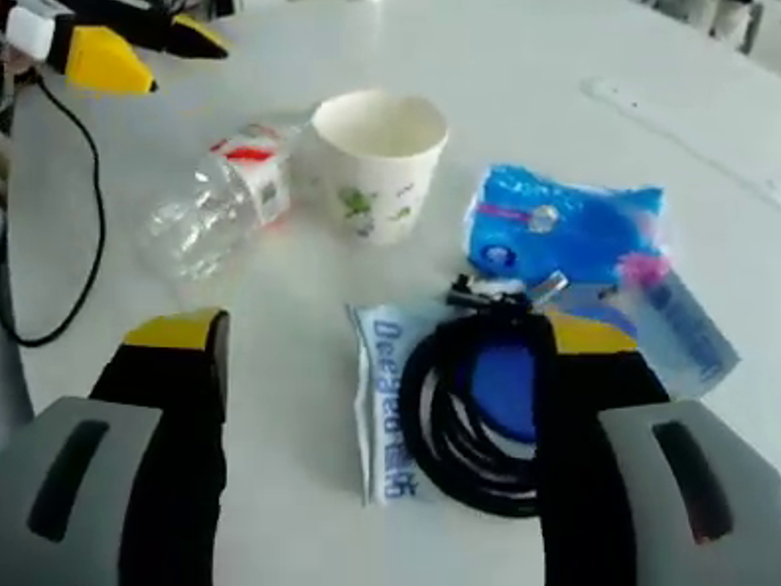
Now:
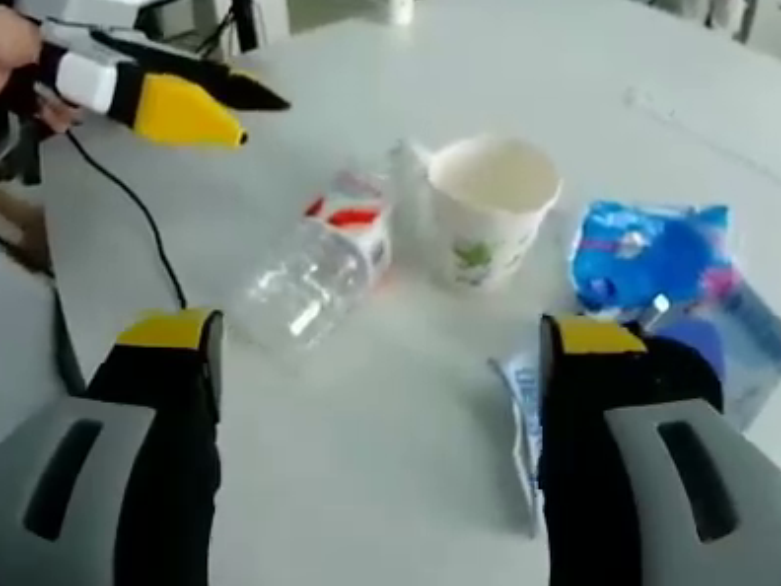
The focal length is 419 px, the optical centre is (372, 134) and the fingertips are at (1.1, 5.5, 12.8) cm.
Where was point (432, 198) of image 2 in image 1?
[317, 143]
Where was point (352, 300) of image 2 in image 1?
[238, 235]
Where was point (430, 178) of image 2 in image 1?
[314, 123]
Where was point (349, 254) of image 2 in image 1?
[238, 189]
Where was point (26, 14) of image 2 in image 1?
out of view
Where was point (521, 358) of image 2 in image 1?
[384, 309]
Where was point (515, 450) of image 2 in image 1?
[357, 402]
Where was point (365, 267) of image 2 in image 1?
[253, 203]
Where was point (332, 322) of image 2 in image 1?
[216, 253]
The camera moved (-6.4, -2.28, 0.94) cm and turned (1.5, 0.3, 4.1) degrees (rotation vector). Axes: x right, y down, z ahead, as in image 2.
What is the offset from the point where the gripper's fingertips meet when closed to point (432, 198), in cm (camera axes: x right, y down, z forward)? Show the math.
Match in image 1: (317, 143)
Lens distortion: small
Corrected for the turn = (317, 143) rotated by (-1.5, -0.3, -4.1) degrees = (316, 158)
Shift in x = 316 - 432 = -116 px
Pixels from centre = 316 - 372 = -56 px
Depth = (focal length * move right - pixels from centre * move ahead) / shift = (419 * (-6.4) - (-56) * 0.94) / (-116) = (-2681.6 - (-52.64)) / (-116) = -2628.96 / (-116) = 22.7 cm
Right of the camera = (x - centre x) * depth / focal length = (432 - 372) * 22.7 / 419 = 3.3 cm
Down from the camera = (y - centre y) * depth / focal length = (198 - 134) * 22.7 / 419 = 3.5 cm
Offset = (right, down, depth) - fingertips = (3.3, 3.5, 22.7) - (1.1, 5.5, 12.8) = (2.2, -2.0, 9.9) cm
Between the fingers? no
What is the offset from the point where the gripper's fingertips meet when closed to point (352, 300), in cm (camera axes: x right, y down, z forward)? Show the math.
Match in image 1: (238, 235)
Lens distortion: small
Corrected for the turn = (238, 235) rotated by (-1.5, -0.3, -4.1) degrees = (243, 256)
Shift in x = 243 - 352 = -109 px
Pixels from centre = 243 - 372 = -129 px
Depth = (focal length * move right - pixels from centre * move ahead) / shift = (419 * (-6.4) - (-129) * 0.94) / (-109) = (-2681.6 - (-121.26)) / (-109) = -2560.34 / (-109) = 23.5 cm
Right of the camera: about -1.2 cm
Down from the camera: about 9.9 cm
Offset = (right, down, depth) - fingertips = (-1.2, 9.9, 23.5) - (1.1, 5.5, 12.8) = (-2.3, 4.4, 10.7) cm
Between the fingers? no
